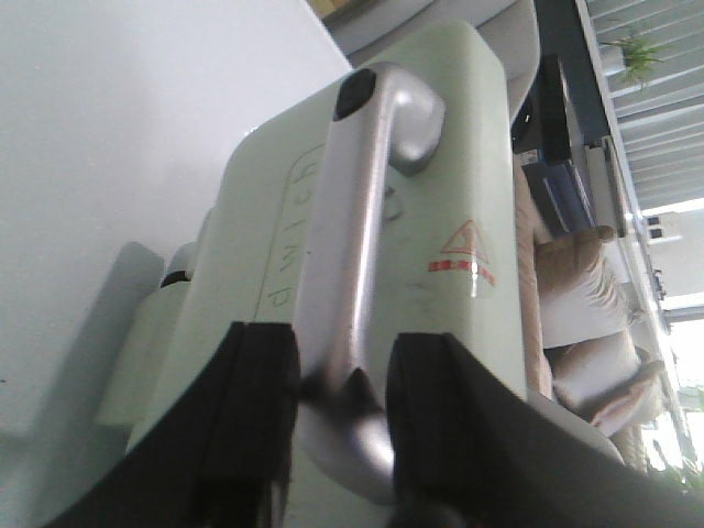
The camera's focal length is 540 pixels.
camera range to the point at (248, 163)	285 mm.
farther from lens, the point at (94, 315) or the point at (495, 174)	The point at (94, 315).
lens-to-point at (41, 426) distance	278 mm.
